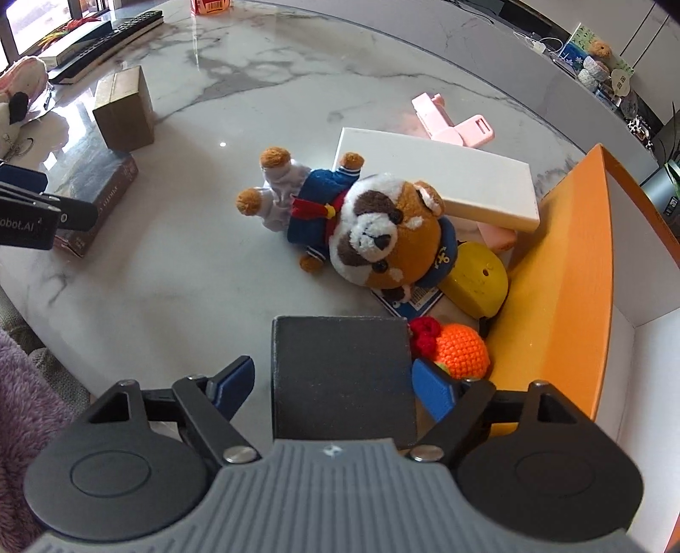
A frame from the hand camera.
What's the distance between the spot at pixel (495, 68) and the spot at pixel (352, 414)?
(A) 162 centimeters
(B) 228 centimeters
(A) 162 centimeters

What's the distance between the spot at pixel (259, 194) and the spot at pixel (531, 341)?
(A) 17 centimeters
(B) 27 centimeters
(A) 17 centimeters

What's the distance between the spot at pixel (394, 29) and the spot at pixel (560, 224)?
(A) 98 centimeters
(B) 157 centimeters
(B) 157 centimeters

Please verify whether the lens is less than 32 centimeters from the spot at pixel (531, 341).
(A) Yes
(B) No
(A) Yes

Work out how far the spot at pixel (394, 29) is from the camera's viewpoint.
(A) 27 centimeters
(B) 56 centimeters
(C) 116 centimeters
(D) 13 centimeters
(C) 116 centimeters

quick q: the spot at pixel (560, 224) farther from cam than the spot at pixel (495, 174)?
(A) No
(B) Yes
(A) No

